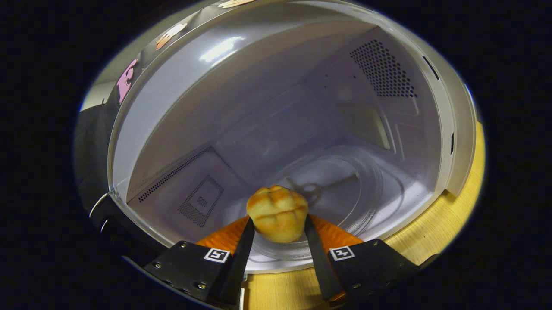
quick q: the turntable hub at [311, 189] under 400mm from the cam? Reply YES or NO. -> YES
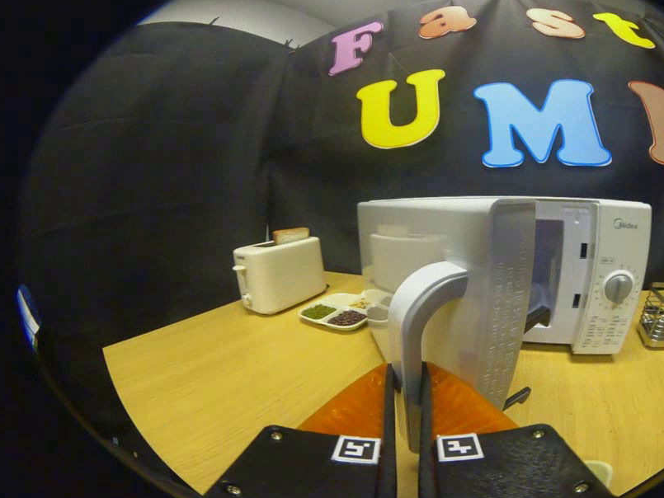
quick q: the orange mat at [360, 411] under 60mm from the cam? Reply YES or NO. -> NO
